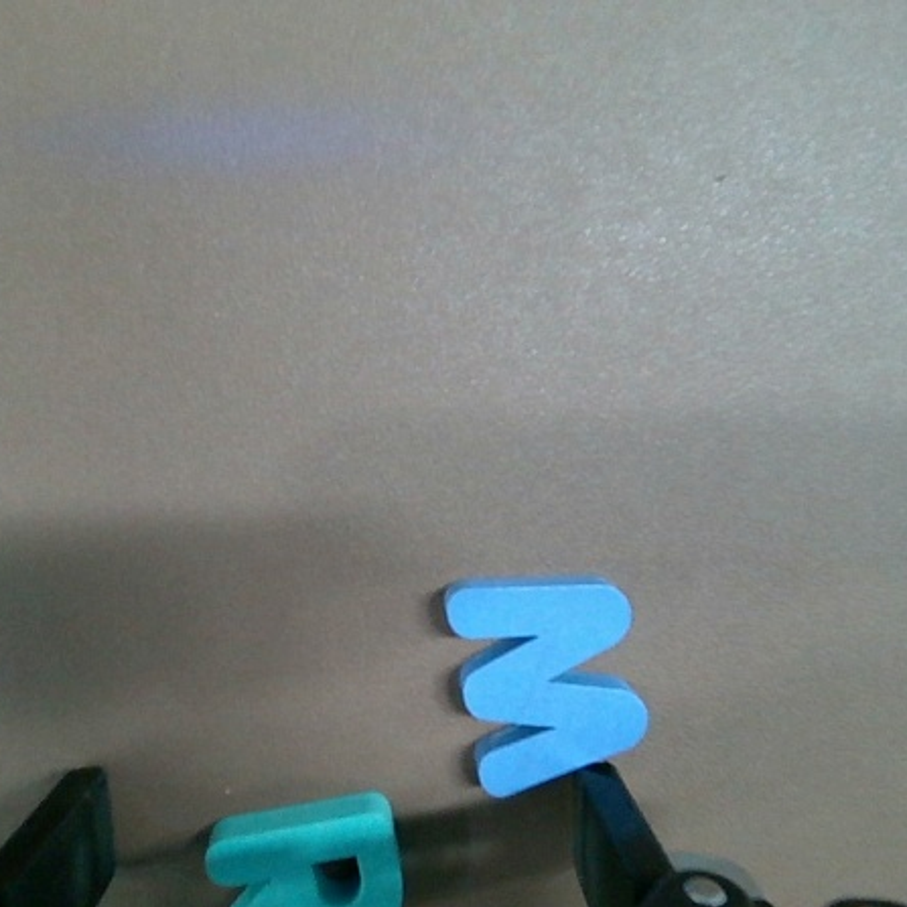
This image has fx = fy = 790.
the blue foam letter @ (579, 719) alignment move from the gripper's centerline (mm; use signs: + is right and down) = [43, -22]
